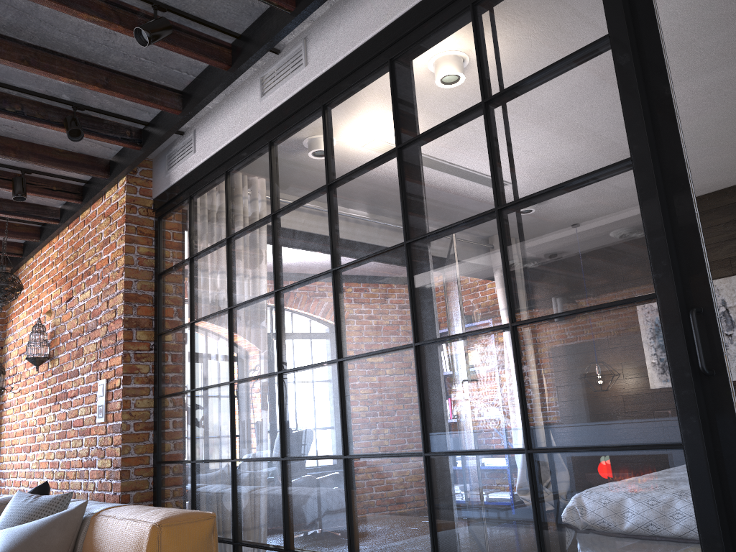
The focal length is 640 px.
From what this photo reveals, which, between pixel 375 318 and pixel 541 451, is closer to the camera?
pixel 541 451

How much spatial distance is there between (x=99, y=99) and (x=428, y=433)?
99.8 inches

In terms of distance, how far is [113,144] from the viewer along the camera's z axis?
3.92m

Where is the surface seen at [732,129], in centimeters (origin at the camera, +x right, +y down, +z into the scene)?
(249, -103, 436)

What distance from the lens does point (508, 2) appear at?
2099 millimetres

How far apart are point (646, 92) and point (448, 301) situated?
87 centimetres

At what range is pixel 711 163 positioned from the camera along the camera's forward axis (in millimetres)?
4934

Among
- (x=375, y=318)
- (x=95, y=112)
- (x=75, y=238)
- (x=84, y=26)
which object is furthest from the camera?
(x=75, y=238)

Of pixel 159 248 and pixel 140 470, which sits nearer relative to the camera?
pixel 140 470

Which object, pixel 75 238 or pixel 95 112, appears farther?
pixel 75 238

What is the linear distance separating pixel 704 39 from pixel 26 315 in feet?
17.6

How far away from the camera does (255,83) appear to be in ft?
10.6

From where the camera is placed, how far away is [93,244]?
14.3 feet

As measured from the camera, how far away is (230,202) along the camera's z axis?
338 centimetres

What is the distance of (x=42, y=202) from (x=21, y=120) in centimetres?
156

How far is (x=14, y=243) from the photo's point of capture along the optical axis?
5.55 metres

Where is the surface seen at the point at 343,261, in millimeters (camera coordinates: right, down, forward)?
(-99, -77, 2608)

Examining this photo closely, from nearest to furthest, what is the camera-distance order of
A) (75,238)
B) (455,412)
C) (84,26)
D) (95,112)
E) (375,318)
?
1. (455,412)
2. (375,318)
3. (84,26)
4. (95,112)
5. (75,238)

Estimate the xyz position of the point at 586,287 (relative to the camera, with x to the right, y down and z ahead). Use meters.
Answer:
(0.61, 0.02, 1.79)

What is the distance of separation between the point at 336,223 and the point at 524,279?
0.98m

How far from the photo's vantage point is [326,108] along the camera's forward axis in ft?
9.21

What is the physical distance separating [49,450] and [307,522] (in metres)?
2.89

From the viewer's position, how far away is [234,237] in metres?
3.31
